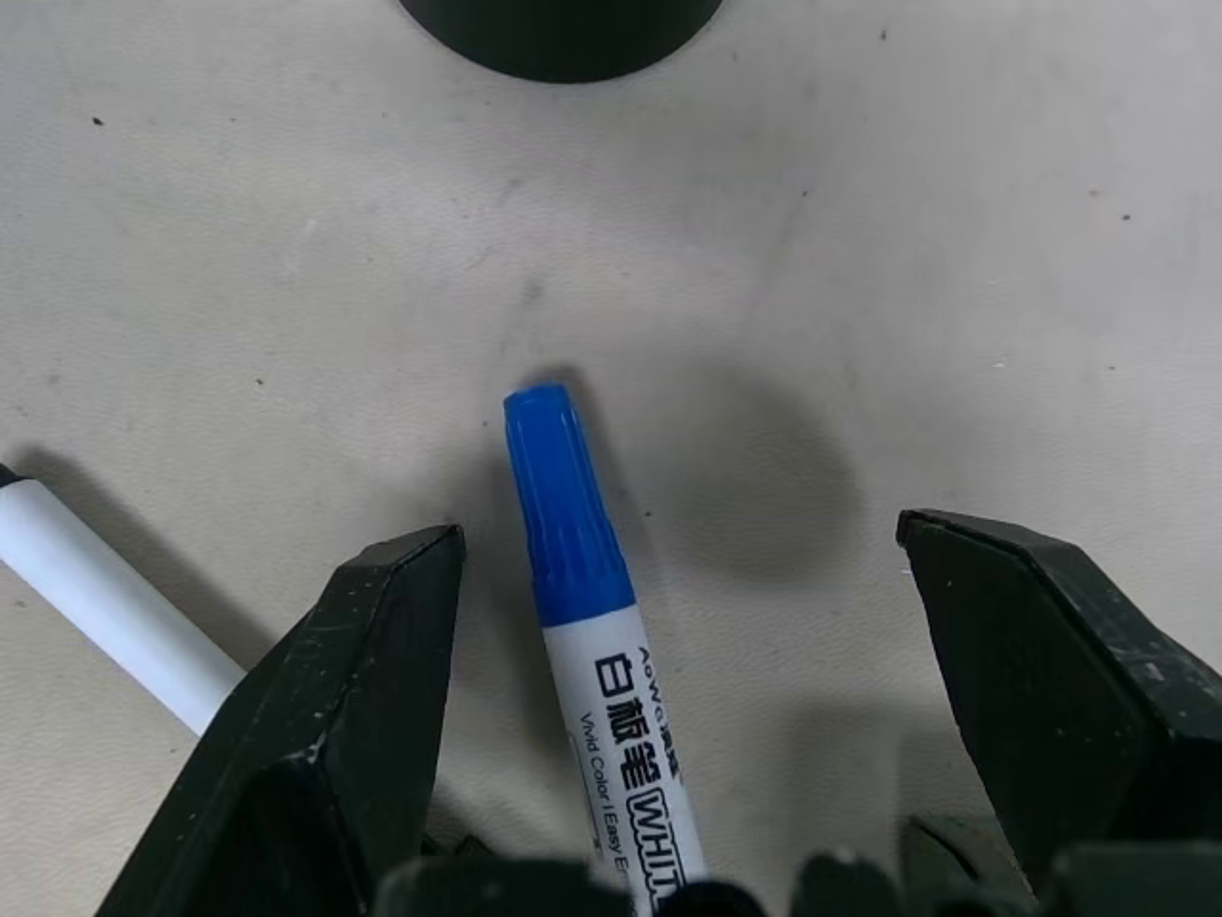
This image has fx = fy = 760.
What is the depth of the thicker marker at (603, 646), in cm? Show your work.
Actual size ≈ 1.3 cm
Opposite edges: (551, 660), (643, 636)
Size in pixels = √((643 - 551)² + (660 - 636)²) = 95 px
Depth = focal length · actual size / size in pixels = 760 · 1.3 / 95 = 10.4 cm
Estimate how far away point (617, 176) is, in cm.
12.0
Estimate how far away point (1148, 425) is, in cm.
12.6
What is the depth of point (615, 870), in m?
0.10
